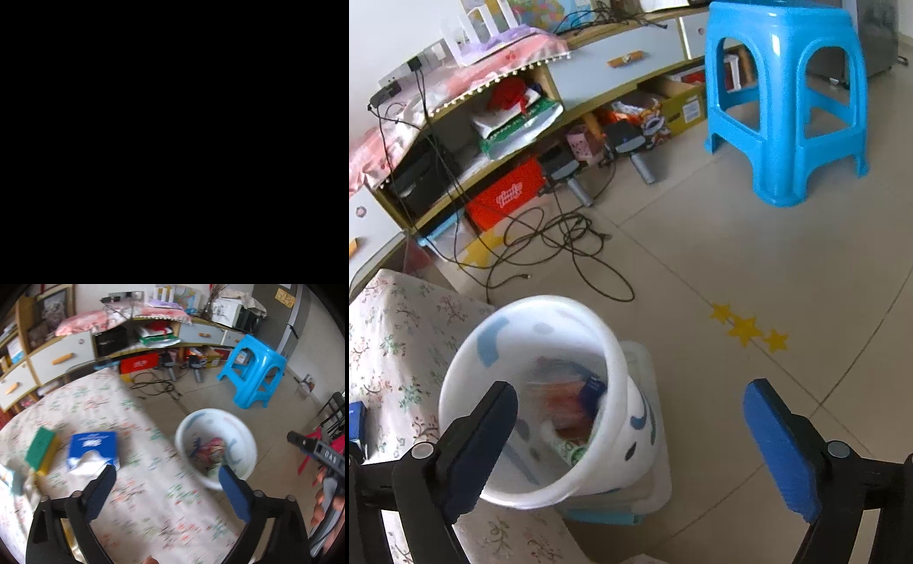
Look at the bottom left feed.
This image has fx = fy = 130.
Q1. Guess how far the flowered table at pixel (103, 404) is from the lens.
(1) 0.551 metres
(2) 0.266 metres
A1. 2

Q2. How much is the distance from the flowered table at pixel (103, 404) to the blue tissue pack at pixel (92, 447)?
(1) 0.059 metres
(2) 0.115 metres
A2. 2

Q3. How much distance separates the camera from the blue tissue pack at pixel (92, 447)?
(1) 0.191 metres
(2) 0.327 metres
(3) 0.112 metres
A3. 1

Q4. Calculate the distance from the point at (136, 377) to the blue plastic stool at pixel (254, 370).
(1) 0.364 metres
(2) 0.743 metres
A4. 2

